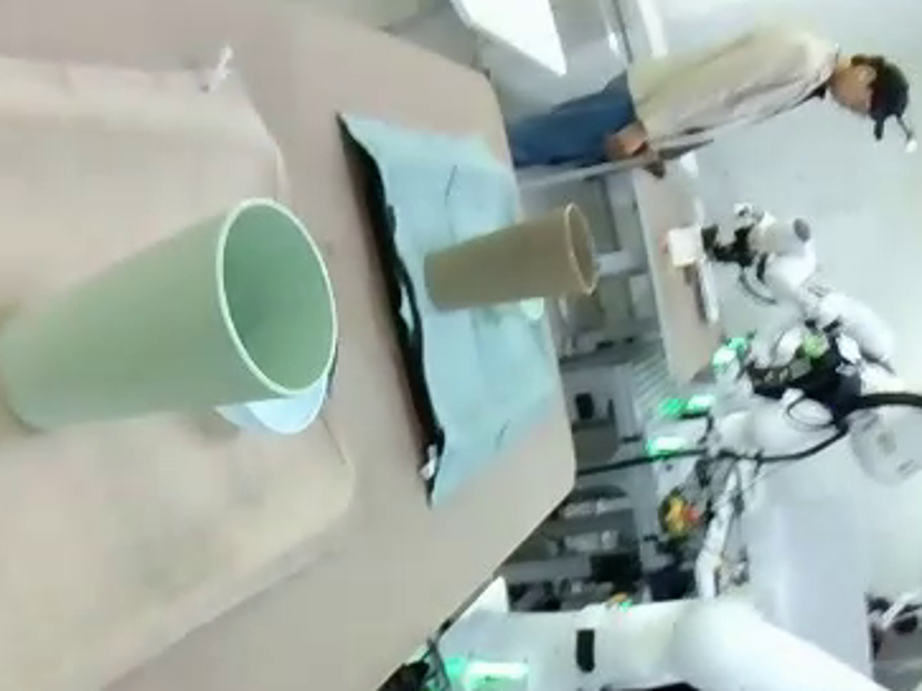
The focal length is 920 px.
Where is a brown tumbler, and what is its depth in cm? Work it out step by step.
Pixel: (539, 257)
Endpoints: (424, 269), (593, 248)
Span in the image = √((593 - 424)² + (269 - 248)²) = 170 px
True span ≈ 16.8 cm
Distance = focal length · true span / span in the image = 920 · 16.8 / 170 = 90.9 cm
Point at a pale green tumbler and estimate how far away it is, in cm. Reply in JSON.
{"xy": [212, 318], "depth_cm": 33.8}
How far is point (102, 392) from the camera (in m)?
0.391
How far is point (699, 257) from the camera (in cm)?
274.4
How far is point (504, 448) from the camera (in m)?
1.055
